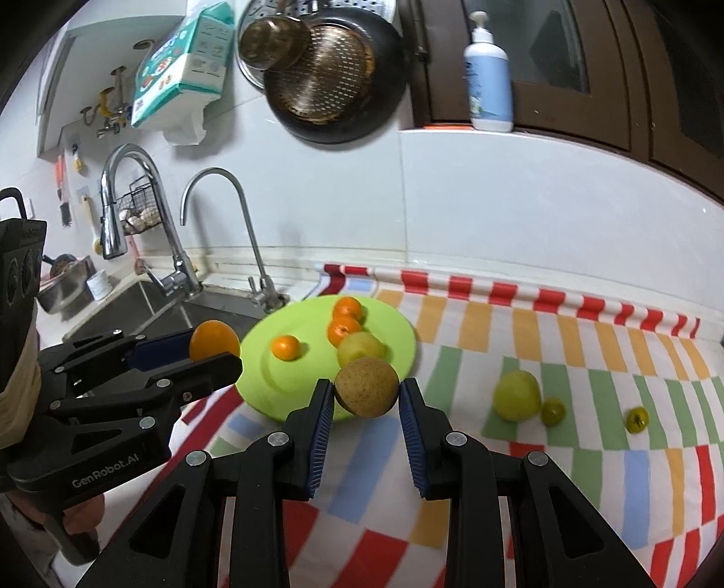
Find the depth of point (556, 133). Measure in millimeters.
Approximately 281 millimeters.
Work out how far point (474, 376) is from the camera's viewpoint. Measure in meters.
About 0.287 meters from the camera.
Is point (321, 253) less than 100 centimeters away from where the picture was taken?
yes
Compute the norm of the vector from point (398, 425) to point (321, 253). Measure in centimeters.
Around 34.4 centimeters.
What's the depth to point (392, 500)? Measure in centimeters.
It's 18.7 centimeters away.
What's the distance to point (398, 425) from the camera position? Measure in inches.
Its depth is about 9.8 inches.
